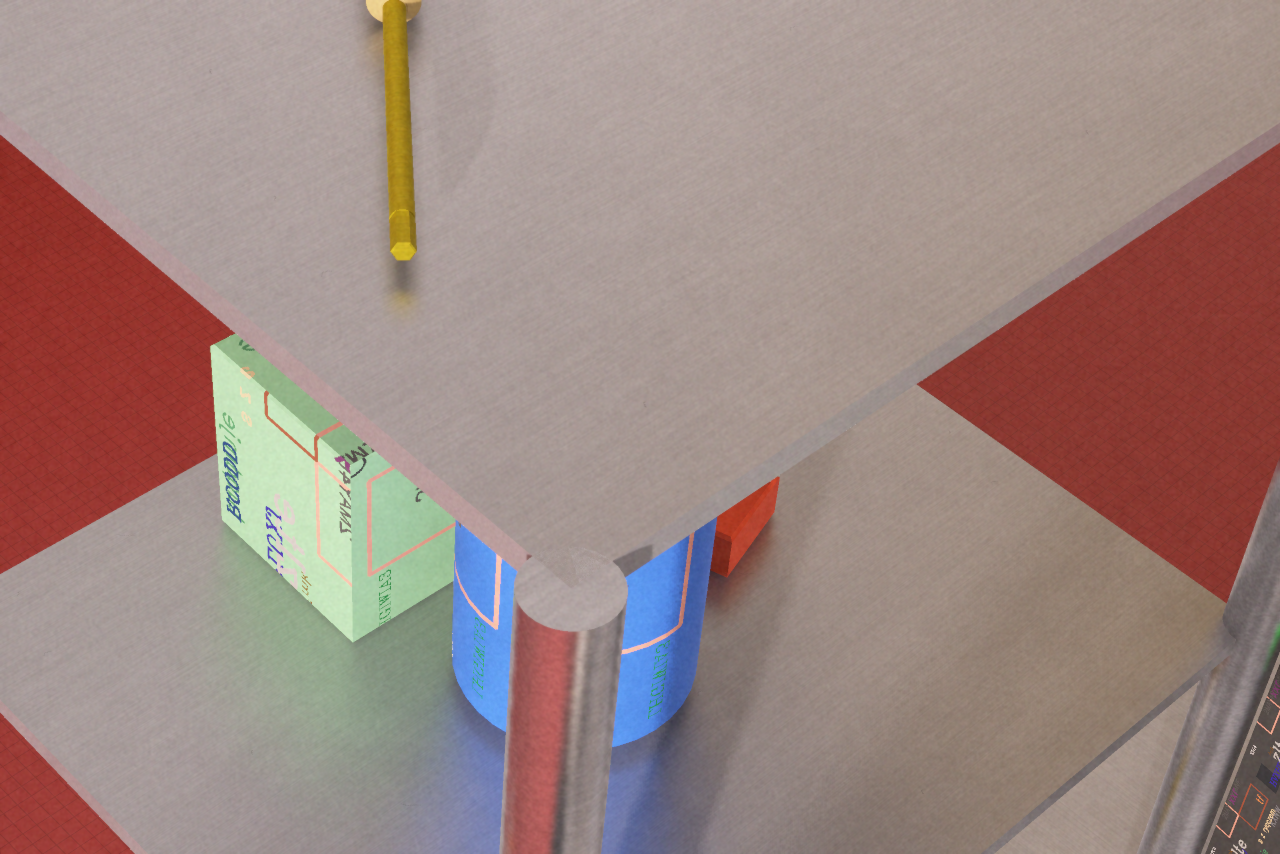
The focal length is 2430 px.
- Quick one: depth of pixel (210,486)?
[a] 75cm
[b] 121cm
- [a]
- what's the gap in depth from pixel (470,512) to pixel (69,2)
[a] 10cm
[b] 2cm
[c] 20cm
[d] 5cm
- [a]
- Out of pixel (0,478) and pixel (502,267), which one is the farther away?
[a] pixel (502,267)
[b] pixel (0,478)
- [b]
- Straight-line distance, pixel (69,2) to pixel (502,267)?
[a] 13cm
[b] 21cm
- [a]
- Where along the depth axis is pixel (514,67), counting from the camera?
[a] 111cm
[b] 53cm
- [b]
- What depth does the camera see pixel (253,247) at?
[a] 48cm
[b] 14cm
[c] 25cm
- [a]
